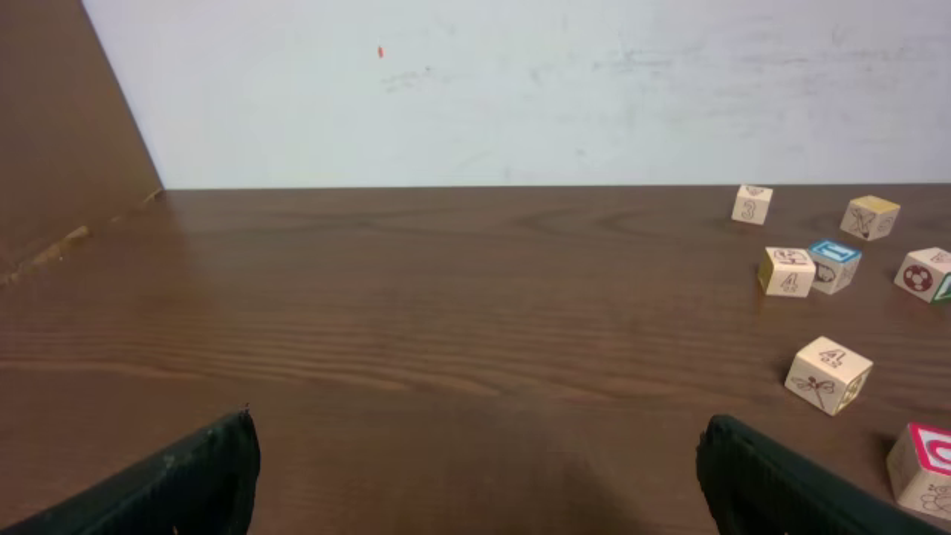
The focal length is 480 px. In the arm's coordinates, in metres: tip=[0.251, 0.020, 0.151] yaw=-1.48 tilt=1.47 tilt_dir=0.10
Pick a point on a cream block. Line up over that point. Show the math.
Cream block: pixel (828, 373)
Where the gripper would land: below the picture
Offset right in the picture ≈ 0.200 m
Offset up in the picture ≈ 0.144 m
Picture right, in the arm's axes = (cos(yaw), sin(yaw)) = (cos(-1.48), sin(-1.48)) = (0.091, -0.996)
Picture up, in the arm's axes = (-sin(yaw), cos(yaw)) = (0.996, 0.091)
Move = offset right · picture right + offset up · picture up = 0.200 · (0.091, -0.996) + 0.144 · (0.996, 0.091) = (0.162, -0.186) m
New position = tip + move = (0.251, 0.020) + (0.162, -0.186) = (0.413, -0.166) m
Length of the move = √(0.162² + (-0.186)²) = 0.247 m
Already lined up (within 0.02 m)? 0.247 ≥ 0.02, so no
